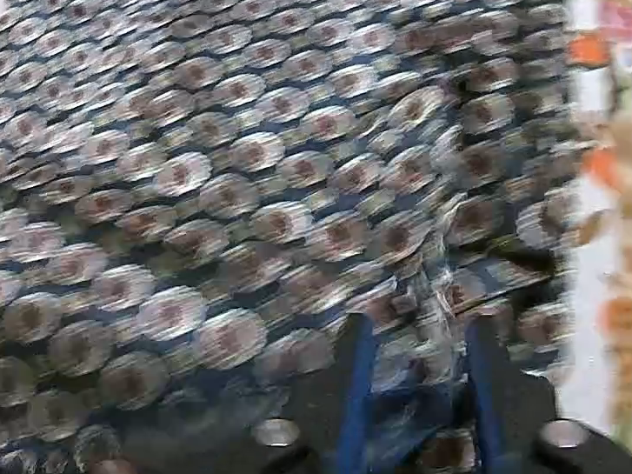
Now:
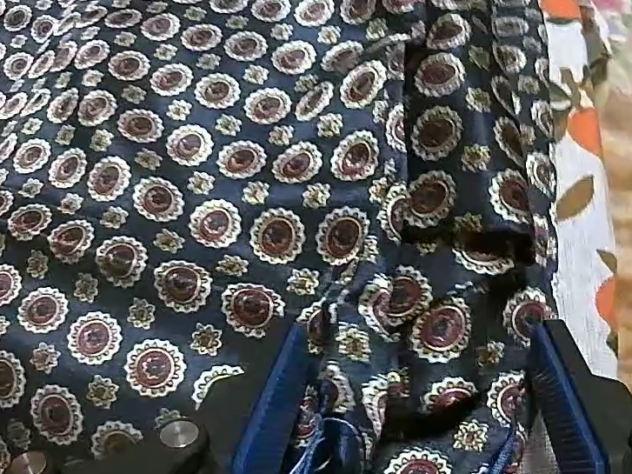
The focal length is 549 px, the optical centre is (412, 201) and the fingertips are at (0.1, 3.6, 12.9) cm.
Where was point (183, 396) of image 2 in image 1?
[249, 365]
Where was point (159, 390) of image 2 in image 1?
[228, 362]
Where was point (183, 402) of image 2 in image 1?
[249, 370]
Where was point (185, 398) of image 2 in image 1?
[245, 372]
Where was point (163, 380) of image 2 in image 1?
[232, 353]
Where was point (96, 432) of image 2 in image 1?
[164, 400]
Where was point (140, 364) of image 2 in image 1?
[210, 338]
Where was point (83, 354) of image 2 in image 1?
[156, 329]
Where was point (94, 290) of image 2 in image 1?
[164, 270]
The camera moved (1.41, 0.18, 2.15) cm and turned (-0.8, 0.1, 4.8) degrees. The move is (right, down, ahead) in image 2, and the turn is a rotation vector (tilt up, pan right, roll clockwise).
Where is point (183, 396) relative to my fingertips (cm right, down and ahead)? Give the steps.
In image 1: (249, 365)
Lens distortion: too large to triangulate
Depth ≈ 12.1 cm
Right of the camera ≈ -5.6 cm
Down from the camera ≈ 4.8 cm
From the fingertips = (right, down, depth) − fingertips = (-5.6, 4.8, 12.1) − (0.1, 3.6, 12.9) = (-5.7, 1.2, -0.8) cm
Is that point where the fingertips would close? no
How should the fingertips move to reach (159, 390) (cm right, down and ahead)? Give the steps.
In image 1: (228, 362)
Lens distortion: too large to triangulate
Depth ≈ 12.0 cm
Right of the camera ≈ -6.3 cm
Down from the camera ≈ 4.7 cm
From the fingertips = (right, down, depth) − fingertips = (-6.3, 4.7, 12.0) − (0.1, 3.6, 12.9) = (-6.4, 1.1, -0.9) cm
Is that point where the fingertips would close? no
